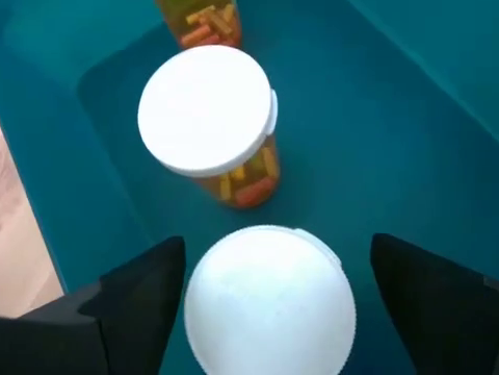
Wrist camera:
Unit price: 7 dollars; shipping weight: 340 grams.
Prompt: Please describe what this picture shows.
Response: The picture shows white-capped bottles, at least two of them amber and holding orange and yellow pieces, in a teal container, with two black gripper fingers at the lower edge.

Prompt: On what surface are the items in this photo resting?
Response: The items are resting on the smooth teal bottom of a tray or bin.

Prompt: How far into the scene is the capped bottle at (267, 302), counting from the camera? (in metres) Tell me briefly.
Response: 0.083 m from the camera.

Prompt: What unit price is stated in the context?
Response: The stated unit price is 7 dollars.

